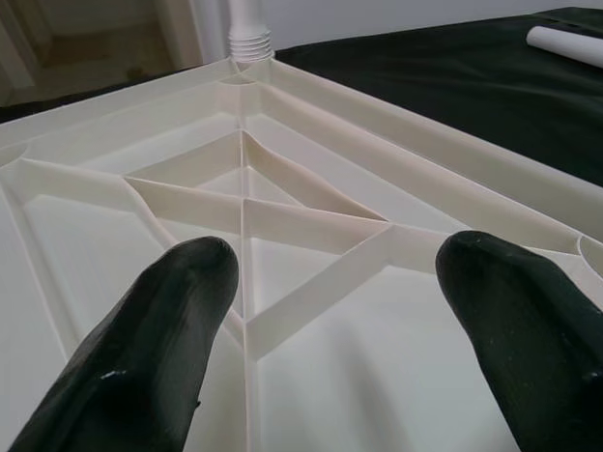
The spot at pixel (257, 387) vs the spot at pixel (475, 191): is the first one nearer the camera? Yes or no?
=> yes
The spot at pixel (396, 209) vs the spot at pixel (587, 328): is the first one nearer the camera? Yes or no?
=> no
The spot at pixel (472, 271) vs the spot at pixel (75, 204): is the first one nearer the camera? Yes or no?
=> yes
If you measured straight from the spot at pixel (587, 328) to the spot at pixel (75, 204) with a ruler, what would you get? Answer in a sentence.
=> The 3D distance between the spot at pixel (587, 328) and the spot at pixel (75, 204) comes to 248 mm.
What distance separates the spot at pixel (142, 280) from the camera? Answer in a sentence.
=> The camera is separated from the spot at pixel (142, 280) by 73 mm.
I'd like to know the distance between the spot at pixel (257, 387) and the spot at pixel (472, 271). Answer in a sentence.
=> In the real scene, the spot at pixel (257, 387) and the spot at pixel (472, 271) are separated by 94 mm, point to point.
